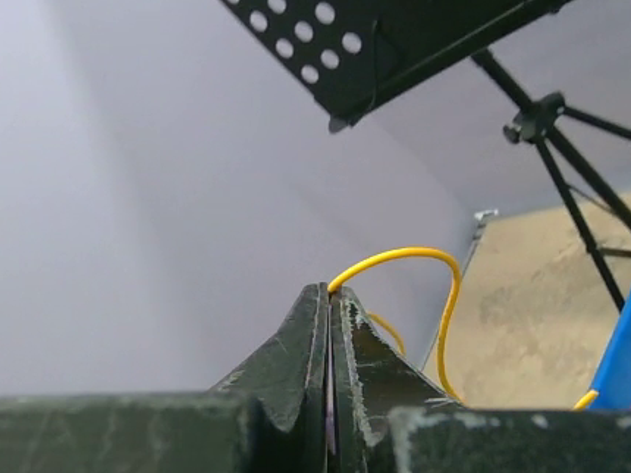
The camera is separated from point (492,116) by 37.8 inches.
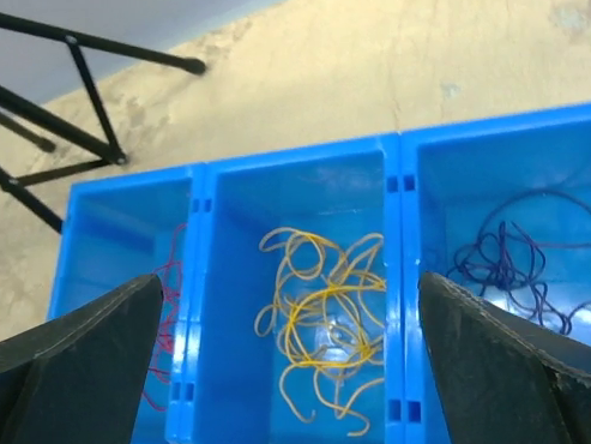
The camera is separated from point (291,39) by 20.4 inches.
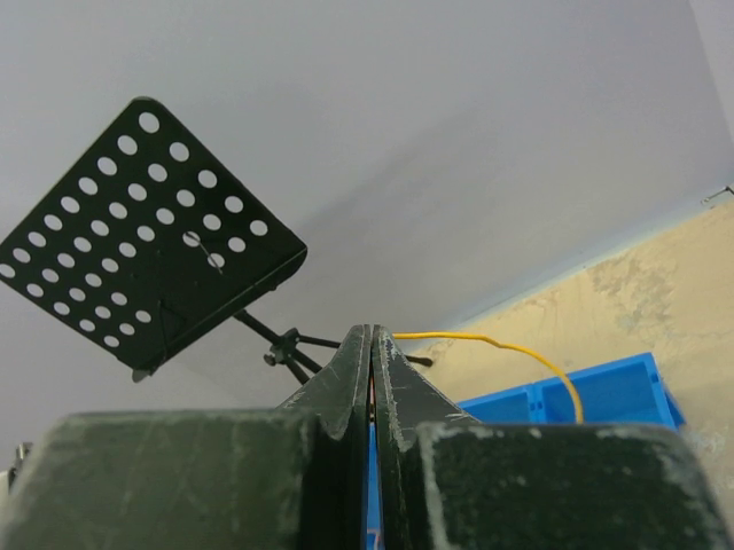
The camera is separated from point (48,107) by 28.9 inches.
